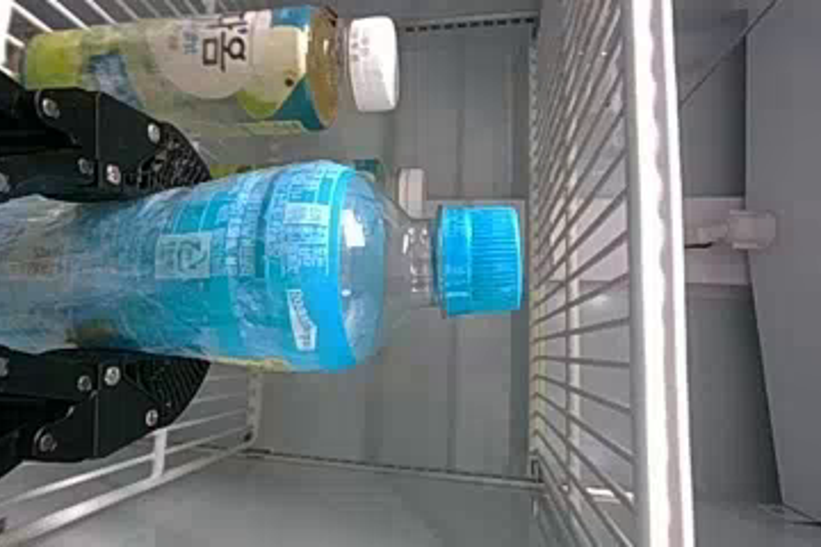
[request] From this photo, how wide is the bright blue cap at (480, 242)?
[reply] The bright blue cap at (480, 242) is approximately 2.3 centimeters in width.
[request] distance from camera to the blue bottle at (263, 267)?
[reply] The blue bottle at (263, 267) lies at roughly 12.5 centimeters from the camera.
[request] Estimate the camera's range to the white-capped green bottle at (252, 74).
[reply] The camera sees the white-capped green bottle at (252, 74) at a depth of 21.4 centimeters.
